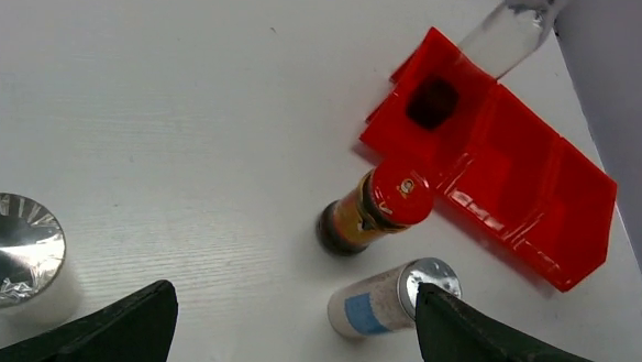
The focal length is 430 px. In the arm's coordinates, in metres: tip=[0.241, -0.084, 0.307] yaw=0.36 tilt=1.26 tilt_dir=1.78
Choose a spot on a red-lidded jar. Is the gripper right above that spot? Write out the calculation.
Red-lidded jar: pixel (389, 200)
Spot straight below the gripper: (177, 356)
Offset right in the image ≈ 0.150 m
Offset up in the image ≈ 0.128 m
Image right, in the arm's axes = (cos(yaw), sin(yaw)) = (cos(0.36), sin(0.36)) = (0.936, 0.352)
Image up, in the arm's axes = (-sin(yaw), cos(yaw)) = (-0.352, 0.936)
Move = offset right × image right + offset up × image up = 0.150 × (0.936, 0.352) + 0.128 × (-0.352, 0.936) = (0.095, 0.173) m
New position = tip + move = (0.241, -0.084) + (0.095, 0.173) = (0.336, 0.089) m
Length of the move = √(0.095² + 0.173²) = 0.197 m
Lined up (within 0.02 m)? 0.197 ≥ 0.02, so no
